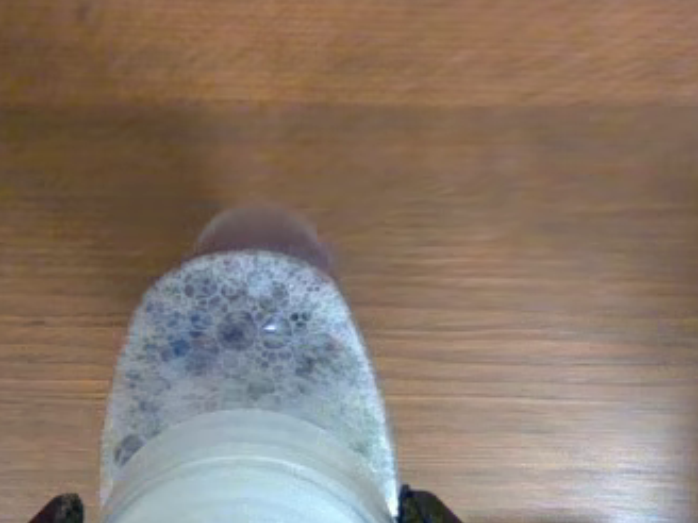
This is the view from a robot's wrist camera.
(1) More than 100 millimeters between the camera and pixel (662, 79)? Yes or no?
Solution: yes
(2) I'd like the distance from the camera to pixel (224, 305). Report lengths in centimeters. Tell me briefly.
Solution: The range from the camera to pixel (224, 305) is 11.2 centimeters.
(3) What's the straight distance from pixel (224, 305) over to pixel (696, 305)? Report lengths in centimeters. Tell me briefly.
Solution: The estimated distance from pixel (696, 305) to pixel (224, 305) is 20.5 centimeters.
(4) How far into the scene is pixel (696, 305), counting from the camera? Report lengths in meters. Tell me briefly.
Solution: From where the picture was taken, pixel (696, 305) is about 0.261 meters away.
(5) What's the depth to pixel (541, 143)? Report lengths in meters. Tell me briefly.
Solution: The distance from the camera to pixel (541, 143) is 0.247 meters.
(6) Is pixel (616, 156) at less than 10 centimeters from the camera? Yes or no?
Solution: no
